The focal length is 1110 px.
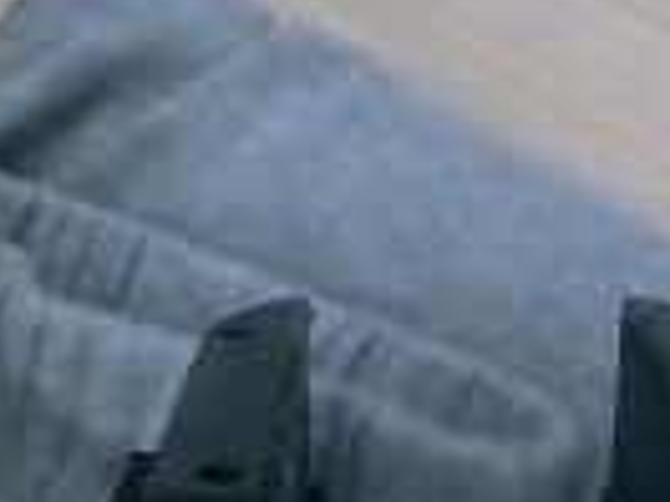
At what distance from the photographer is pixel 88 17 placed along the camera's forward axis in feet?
0.645

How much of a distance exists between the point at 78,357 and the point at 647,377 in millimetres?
82

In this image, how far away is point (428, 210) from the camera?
167 mm

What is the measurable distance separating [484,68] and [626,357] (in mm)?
102

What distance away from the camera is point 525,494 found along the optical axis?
116 mm

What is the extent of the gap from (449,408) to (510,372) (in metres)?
0.013

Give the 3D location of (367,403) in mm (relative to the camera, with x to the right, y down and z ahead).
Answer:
(4, 18, 130)

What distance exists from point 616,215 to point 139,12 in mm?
90

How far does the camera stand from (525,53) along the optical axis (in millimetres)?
197

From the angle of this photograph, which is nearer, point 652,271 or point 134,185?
point 652,271

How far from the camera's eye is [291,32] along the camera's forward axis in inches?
7.68

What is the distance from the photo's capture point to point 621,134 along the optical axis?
0.183m

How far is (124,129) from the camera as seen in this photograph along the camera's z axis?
0.186 m

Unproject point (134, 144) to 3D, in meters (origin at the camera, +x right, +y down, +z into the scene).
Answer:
(-0.033, -0.017, 0.184)

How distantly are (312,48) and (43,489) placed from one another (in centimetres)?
9.0

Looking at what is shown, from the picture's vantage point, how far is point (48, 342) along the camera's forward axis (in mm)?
151

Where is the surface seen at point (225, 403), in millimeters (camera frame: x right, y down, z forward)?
(-8, 12, 86)

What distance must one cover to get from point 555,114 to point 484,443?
0.270 ft

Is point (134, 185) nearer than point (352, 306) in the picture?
No

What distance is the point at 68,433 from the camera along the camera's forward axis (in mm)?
143
